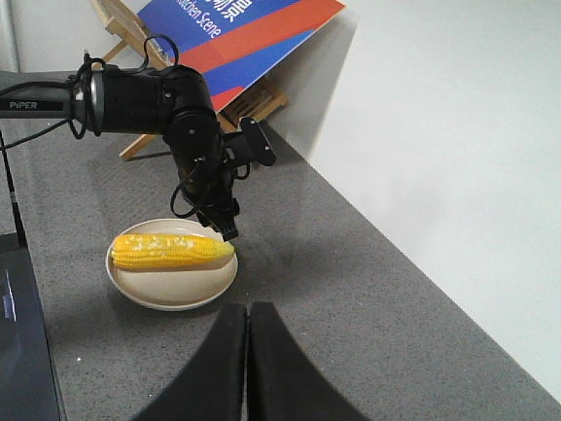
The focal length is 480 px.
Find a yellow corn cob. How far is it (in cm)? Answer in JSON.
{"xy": [134, 250], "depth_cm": 69.1}
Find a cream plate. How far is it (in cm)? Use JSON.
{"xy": [179, 289], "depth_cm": 69.3}
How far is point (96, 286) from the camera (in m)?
0.68
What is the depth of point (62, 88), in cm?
42.6
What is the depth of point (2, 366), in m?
0.60
